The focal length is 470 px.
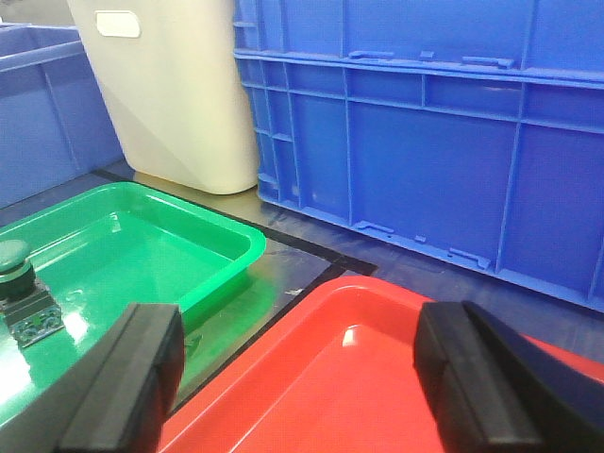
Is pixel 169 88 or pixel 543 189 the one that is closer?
pixel 543 189

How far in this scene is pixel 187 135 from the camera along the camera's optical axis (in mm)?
523

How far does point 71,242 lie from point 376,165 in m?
0.328

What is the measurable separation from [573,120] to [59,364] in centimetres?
38.7

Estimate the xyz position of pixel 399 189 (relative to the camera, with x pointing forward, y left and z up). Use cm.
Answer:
(40.6, -8.6, 2.1)

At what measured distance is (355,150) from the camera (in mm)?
419

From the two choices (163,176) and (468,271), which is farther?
(163,176)

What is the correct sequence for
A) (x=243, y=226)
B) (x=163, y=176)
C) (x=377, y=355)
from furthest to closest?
(x=163, y=176)
(x=243, y=226)
(x=377, y=355)

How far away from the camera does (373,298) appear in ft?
1.104

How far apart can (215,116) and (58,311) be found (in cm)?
24.3

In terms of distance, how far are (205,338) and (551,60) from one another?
304mm

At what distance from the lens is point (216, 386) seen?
0.277 meters

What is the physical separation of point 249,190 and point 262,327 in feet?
0.779

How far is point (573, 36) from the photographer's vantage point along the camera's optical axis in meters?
0.280

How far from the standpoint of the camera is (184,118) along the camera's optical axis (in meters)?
0.510

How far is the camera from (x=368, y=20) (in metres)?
0.359

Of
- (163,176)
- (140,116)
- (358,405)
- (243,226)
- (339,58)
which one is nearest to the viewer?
(358,405)

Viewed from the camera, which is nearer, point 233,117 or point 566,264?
point 566,264

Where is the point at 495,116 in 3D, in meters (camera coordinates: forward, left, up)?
(0.325, -0.135, 0.067)

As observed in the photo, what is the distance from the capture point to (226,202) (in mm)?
546

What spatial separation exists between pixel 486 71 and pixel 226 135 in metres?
0.287

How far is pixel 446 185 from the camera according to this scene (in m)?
0.376

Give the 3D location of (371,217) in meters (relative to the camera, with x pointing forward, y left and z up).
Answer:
(0.443, -0.067, -0.004)
